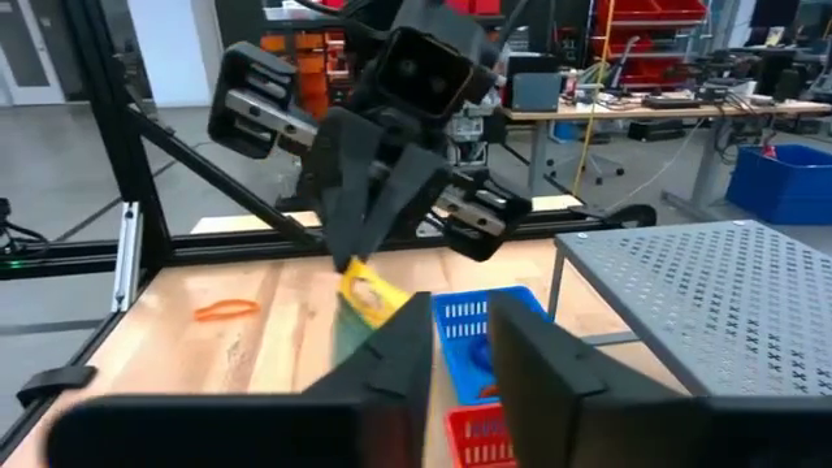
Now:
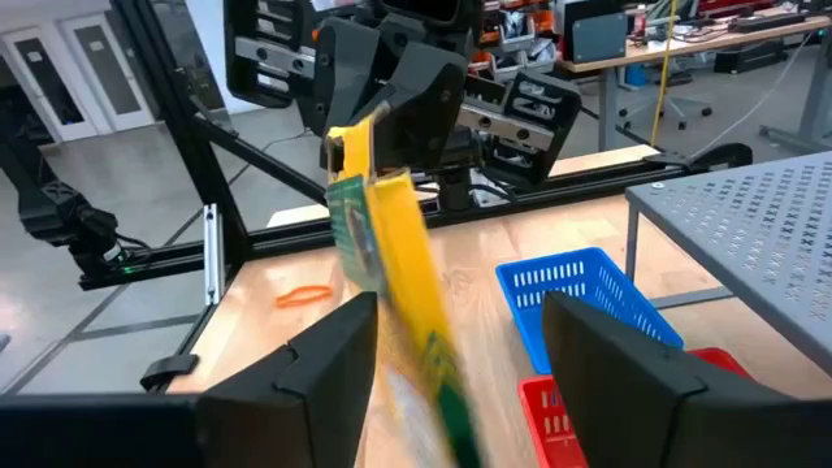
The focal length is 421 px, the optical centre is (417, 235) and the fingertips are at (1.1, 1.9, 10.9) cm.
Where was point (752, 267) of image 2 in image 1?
[655, 316]
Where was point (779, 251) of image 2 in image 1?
[677, 304]
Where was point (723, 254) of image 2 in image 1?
[633, 302]
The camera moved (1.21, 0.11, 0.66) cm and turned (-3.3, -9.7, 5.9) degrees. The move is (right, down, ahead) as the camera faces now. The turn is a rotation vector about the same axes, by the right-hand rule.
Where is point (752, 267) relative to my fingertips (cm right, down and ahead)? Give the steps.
In image 1: (655, 316)
Lens distortion: small, but the shift is too small to rely on once the turn is undone
Depth ≈ 25.6 cm
Right of the camera ≈ 20.6 cm
Down from the camera ≈ 1.9 cm
Offset = (right, down, depth) - fingertips = (20.6, 1.9, 25.6) - (1.1, 1.9, 10.9) = (19.5, 0.0, 14.7) cm
Between the fingers? no
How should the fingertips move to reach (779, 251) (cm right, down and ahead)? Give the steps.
In image 1: (677, 304)
Lens distortion: small, but the shift is too small to rely on once the turn is undone
Depth ≈ 26.3 cm
Right of the camera ≈ 22.9 cm
Down from the camera ≈ 1.0 cm
Offset = (right, down, depth) - fingertips = (22.9, 1.0, 26.3) - (1.1, 1.9, 10.9) = (21.8, -0.9, 15.4) cm
Between the fingers? no
